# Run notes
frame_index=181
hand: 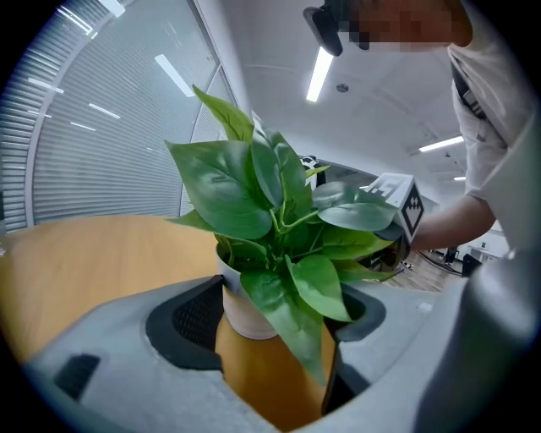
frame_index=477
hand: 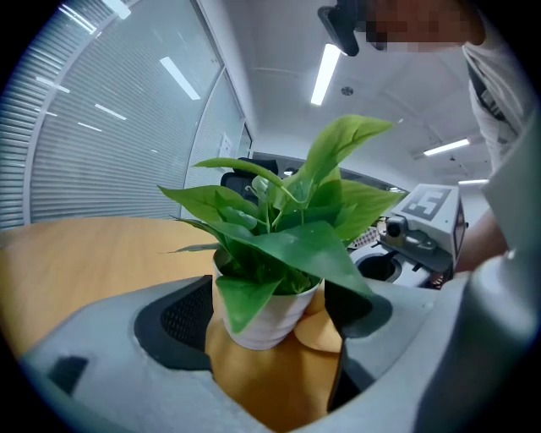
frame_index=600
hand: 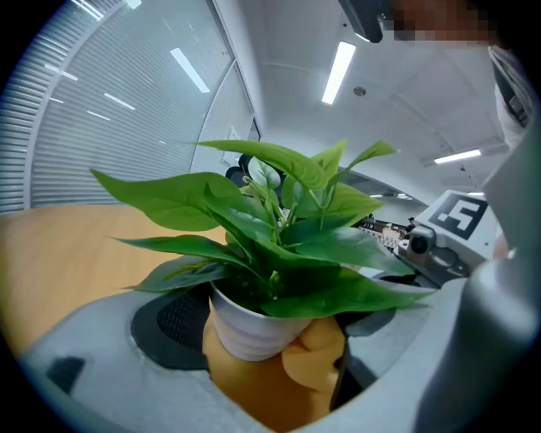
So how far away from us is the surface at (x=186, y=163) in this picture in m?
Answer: 0.96
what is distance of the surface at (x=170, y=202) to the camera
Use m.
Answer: 0.08
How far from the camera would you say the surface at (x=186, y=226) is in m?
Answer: 0.10
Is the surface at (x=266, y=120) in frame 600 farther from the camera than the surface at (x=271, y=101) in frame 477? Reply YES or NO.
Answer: YES
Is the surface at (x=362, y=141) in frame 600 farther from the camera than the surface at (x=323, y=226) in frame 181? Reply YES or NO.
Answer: YES
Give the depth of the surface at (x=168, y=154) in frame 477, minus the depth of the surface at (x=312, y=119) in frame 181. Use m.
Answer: -1.97
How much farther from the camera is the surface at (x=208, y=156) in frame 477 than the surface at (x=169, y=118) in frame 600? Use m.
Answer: 0.74
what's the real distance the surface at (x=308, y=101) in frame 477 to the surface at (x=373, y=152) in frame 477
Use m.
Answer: 2.27
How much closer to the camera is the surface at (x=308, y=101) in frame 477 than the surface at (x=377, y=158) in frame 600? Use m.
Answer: 0.47
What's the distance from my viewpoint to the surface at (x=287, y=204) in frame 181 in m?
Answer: 0.09
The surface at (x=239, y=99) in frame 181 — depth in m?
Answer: 1.78
